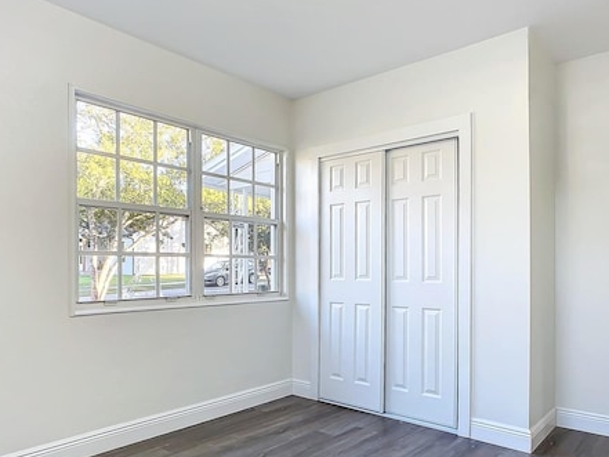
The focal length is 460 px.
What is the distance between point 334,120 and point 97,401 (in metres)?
2.72

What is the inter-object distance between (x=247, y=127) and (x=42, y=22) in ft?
5.12

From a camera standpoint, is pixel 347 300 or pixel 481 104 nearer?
pixel 481 104

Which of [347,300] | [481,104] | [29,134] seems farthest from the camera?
[347,300]

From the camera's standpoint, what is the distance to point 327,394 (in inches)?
151

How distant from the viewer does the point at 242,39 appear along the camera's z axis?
10.3 ft

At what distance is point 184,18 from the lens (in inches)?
114

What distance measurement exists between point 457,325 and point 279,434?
1.43 metres

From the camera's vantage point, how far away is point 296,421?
3.34 meters

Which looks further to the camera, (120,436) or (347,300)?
(347,300)

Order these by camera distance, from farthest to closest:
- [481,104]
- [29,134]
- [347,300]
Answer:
[347,300]
[481,104]
[29,134]

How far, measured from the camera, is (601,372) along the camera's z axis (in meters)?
3.07

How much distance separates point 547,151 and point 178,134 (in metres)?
2.59

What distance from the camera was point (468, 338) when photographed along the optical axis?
304 cm

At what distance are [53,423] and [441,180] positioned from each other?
9.48 ft

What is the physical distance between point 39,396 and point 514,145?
317cm

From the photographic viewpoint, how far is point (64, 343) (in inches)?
105

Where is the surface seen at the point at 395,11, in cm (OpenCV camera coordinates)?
(53, -125, 278)

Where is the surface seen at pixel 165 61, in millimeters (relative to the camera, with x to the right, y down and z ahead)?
(-955, -1138, 3300)

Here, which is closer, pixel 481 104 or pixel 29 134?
pixel 29 134

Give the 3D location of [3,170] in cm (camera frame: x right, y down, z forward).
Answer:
(-159, -30, 251)

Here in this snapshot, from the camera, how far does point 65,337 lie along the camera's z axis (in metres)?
2.67

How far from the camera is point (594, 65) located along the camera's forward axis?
3.27 metres
